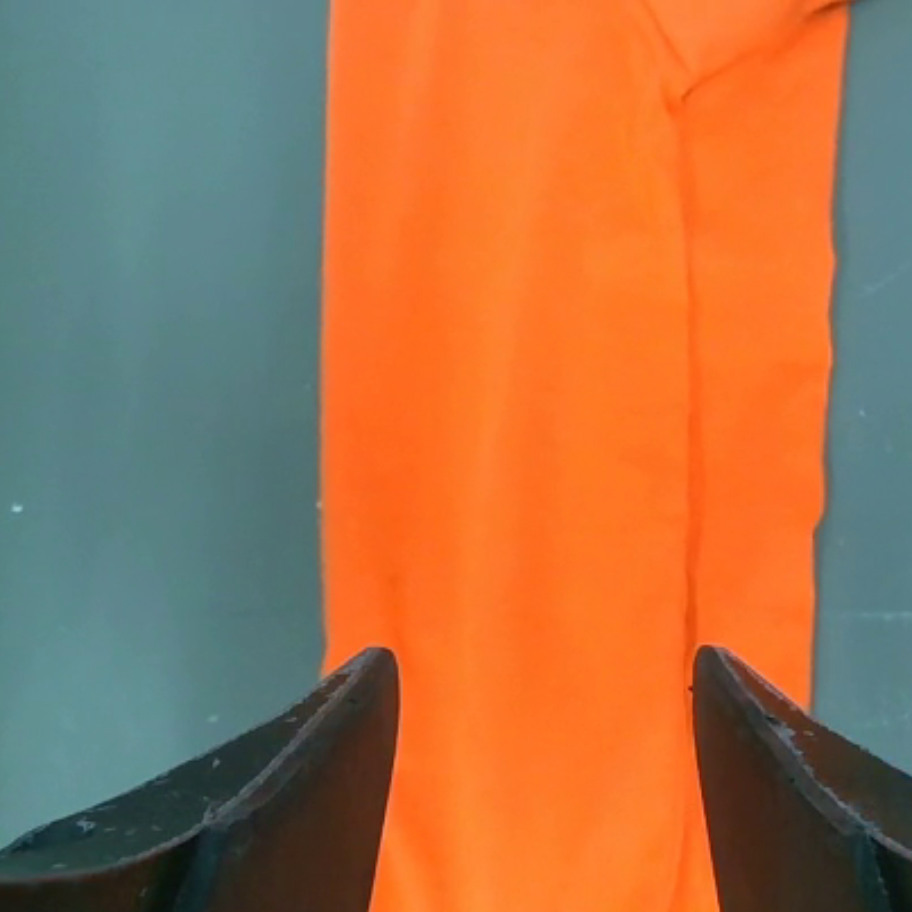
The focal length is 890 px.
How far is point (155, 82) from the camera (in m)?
0.355
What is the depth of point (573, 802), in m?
0.307
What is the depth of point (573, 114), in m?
0.313
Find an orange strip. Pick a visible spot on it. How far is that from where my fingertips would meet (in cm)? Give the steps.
Where the fingertips would meet: at (543, 666), depth ~ 14.9 cm
Orange strip: at (523, 403), depth ~ 31.8 cm
Forward = object depth - fingertip depth = 31.8 - 14.9 = 16.9 cm
Right of the fingertips ~ -1.1 cm
Down from the fingertips ~ -7.1 cm
Distance = sqrt(forward**2 + right**2 + down**2) = sqrt(16.9**2 + (-1.1)**2 + (-7.1)**2) = 18.4 cm
